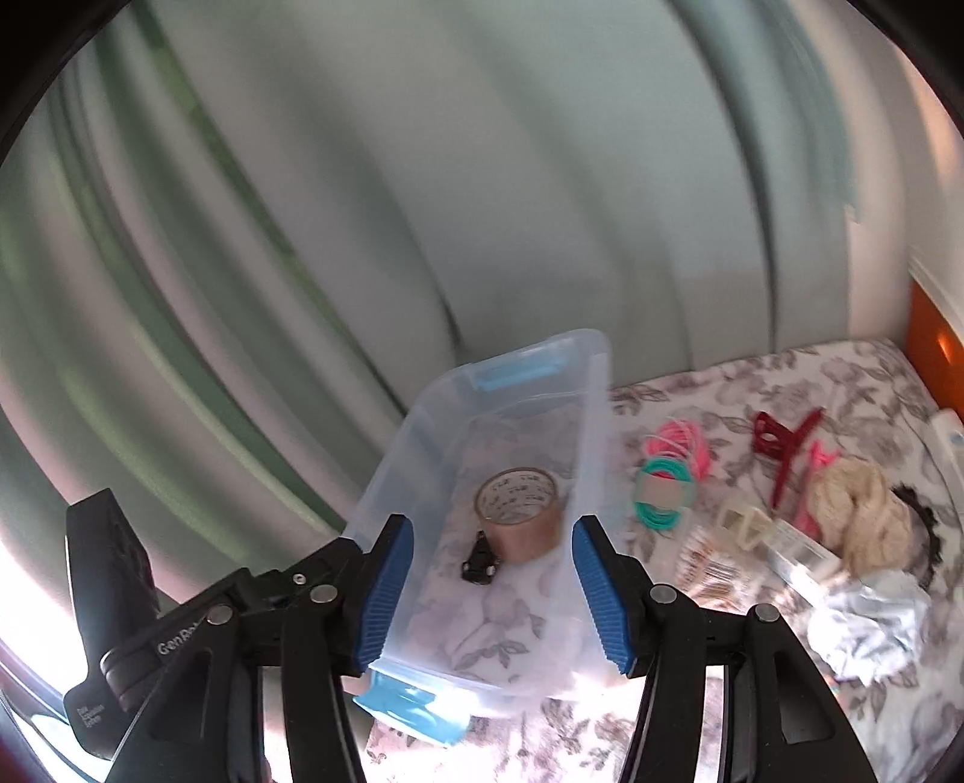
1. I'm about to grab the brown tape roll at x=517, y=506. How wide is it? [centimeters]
7.9 cm
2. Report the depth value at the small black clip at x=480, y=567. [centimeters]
36.4 cm
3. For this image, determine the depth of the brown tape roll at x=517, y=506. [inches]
14.1 in
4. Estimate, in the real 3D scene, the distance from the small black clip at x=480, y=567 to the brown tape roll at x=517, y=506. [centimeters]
7.6 cm
